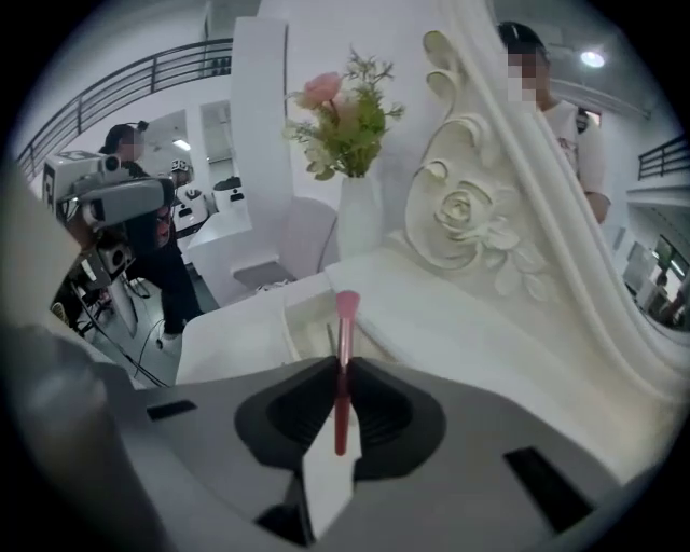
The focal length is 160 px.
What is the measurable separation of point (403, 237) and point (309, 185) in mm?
515

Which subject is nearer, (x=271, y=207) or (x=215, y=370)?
(x=215, y=370)

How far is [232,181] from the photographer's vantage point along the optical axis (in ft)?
5.186

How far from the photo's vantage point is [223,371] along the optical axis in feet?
0.649

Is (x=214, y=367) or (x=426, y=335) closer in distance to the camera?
(x=426, y=335)

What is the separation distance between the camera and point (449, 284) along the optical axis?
0.202 m

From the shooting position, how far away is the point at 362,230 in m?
0.271

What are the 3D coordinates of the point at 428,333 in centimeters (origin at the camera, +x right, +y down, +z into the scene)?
(8.0, 5.6, 14.5)

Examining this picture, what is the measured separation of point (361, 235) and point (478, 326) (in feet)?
0.708

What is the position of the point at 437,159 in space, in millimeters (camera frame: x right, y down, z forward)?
(109, -142, 156)

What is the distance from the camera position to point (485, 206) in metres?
0.126

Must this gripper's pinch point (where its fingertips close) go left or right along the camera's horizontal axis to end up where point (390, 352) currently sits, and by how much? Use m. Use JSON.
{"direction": "right", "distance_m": 0.047}

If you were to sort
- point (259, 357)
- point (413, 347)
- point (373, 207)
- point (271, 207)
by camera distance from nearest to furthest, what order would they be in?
1. point (413, 347)
2. point (259, 357)
3. point (373, 207)
4. point (271, 207)

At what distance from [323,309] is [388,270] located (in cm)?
11.5

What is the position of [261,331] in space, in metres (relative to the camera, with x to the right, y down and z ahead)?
(-0.150, 0.096, 0.259)

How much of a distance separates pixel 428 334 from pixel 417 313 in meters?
0.029

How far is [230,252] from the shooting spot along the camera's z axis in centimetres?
74.5

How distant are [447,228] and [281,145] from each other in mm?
853

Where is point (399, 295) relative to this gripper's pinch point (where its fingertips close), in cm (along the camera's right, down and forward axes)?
(7.1, -3.0, 8.4)

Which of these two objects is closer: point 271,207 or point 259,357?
point 259,357

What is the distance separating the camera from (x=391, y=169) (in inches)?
10.16

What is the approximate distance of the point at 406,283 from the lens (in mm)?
210

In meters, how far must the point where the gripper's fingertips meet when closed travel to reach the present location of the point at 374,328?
0.060

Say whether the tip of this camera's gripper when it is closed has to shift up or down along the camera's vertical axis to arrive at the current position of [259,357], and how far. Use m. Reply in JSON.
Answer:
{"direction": "down", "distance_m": 0.072}

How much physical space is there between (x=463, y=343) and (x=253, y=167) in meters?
0.934

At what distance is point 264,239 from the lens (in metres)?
0.806

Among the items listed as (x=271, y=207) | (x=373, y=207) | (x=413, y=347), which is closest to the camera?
(x=413, y=347)
